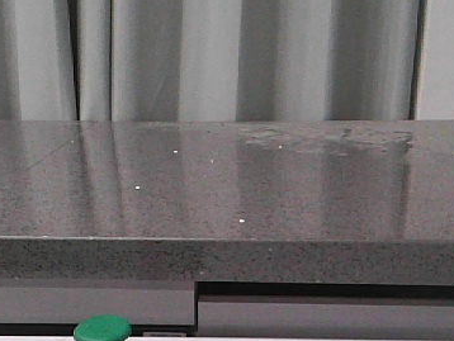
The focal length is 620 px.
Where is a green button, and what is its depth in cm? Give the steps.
Position in the image: (99, 331)
Edges: (73, 335), (130, 328)
Size in the image = sqrt((130 - 73)**2 + (335 - 328)**2) = 57 px
Physical size ~ 3.8 cm
Depth = focal length * physical size / size in the image = 620 * 3.8 / 57 = 41.3 cm
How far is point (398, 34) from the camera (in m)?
1.062
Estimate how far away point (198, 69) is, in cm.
112.6
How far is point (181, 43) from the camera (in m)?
1.122
